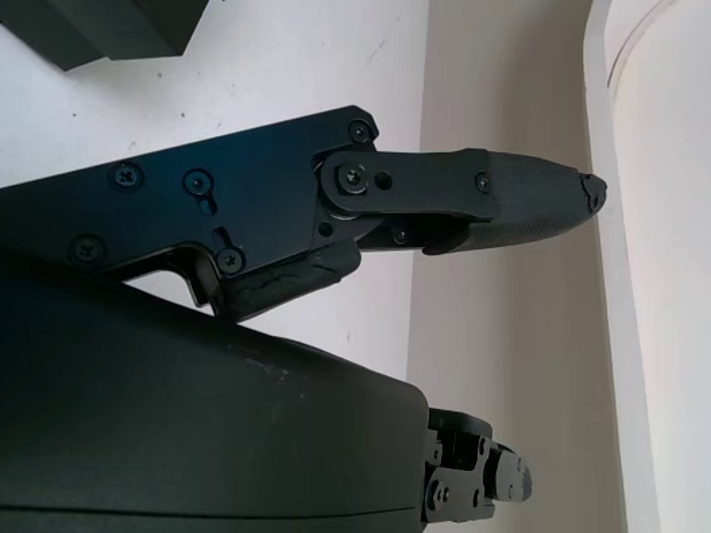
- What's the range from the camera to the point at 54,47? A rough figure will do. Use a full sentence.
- Looking through the camera, the point at 54,47 is about 23 cm away.
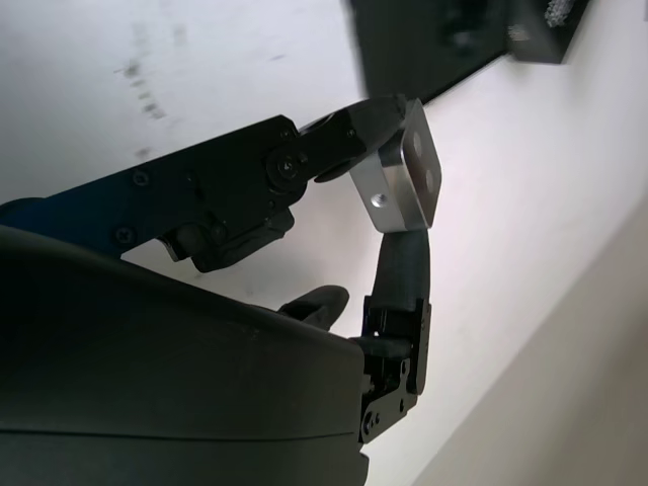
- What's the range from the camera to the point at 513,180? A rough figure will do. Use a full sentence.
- Looking through the camera, the point at 513,180 is about 39 cm away.
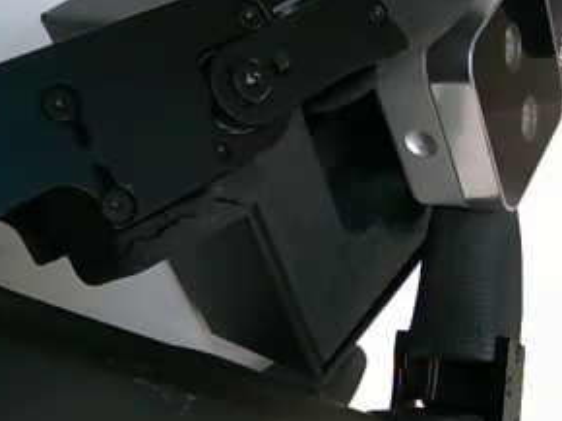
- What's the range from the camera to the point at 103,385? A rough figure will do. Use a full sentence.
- Looking through the camera, the point at 103,385 is about 6 cm away.
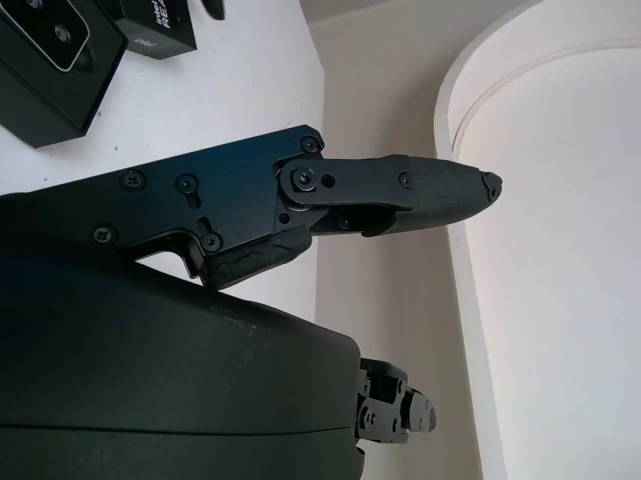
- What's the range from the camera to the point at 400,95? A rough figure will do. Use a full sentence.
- Looking through the camera, the point at 400,95 is about 81 cm away.
